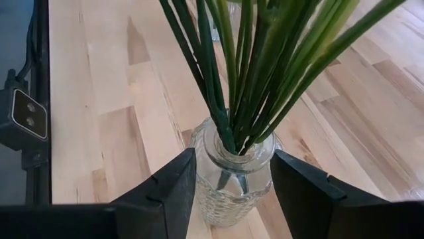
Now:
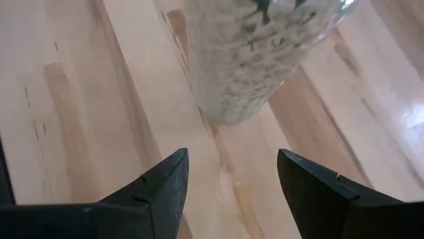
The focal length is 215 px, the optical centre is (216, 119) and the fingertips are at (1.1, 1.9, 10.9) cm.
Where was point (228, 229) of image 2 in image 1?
out of view
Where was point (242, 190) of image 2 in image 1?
out of view
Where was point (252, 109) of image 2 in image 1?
[240, 217]
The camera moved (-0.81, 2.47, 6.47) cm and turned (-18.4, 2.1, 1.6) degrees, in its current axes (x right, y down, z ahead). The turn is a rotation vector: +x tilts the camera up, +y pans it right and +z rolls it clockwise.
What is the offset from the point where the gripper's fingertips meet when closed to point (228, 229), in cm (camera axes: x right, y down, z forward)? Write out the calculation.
Match in image 1: out of view, so can't triangulate
Depth by eye ≈ 14.2 cm
Right of the camera = (x − centre x) × depth ÷ focal length = (228 − 216) × 14.2 ÷ 215 = 0.8 cm
Down from the camera = (y − centre y) × depth ÷ focal length = (229 − 119) × 14.2 ÷ 215 = 7.3 cm
From the fingertips = (right, down, depth) − fingertips = (0.8, 7.3, 14.2) − (1.1, 1.9, 10.9) = (-0.3, 5.4, 3.3) cm
Between the fingers? no
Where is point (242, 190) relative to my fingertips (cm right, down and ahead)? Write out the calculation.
Match in image 1: out of view, so can't triangulate
Depth by eye ≈ 14.8 cm
Right of the camera = (x − centre x) × depth ÷ focal length = (242 − 216) × 14.8 ÷ 215 = 1.8 cm
Down from the camera = (y − centre y) × depth ÷ focal length = (190 − 119) × 14.8 ÷ 215 = 4.9 cm
From the fingertips = (right, down, depth) − fingertips = (1.8, 4.9, 14.8) − (1.1, 1.9, 10.9) = (0.7, 3.0, 3.9) cm
Between the fingers? no
